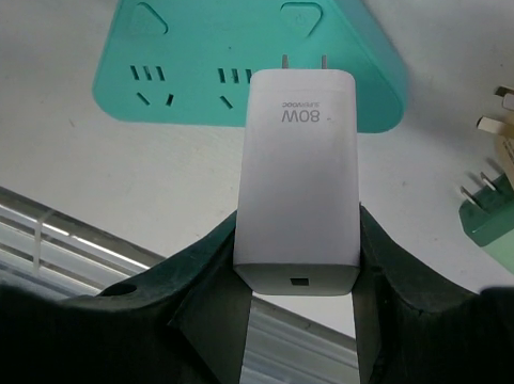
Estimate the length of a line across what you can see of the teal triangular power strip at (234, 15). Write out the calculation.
True size: about 11.0 cm
Edge pixels: (117, 10), (375, 21)
Size in pixels = sqrt((375 - 117)^2 + (21 - 10)^2) = 258 px
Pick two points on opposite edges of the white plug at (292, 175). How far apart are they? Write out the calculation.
True size: about 3.0 cm
Edge pixels: (242, 175), (357, 175)
Size in pixels = 357 - 242 = 115 px
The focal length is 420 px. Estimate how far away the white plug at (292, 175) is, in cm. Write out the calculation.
Distance = focal length * true size / size in pixels = 420 * 3.0 / 115 = 11.0 cm
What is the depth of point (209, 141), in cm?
24.5
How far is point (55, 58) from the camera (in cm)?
23.2
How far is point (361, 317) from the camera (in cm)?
10.1
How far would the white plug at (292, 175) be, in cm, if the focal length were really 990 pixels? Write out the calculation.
Distance = focal length * true size / size in pixels = 990 * 3.0 / 115 = 25.8 cm
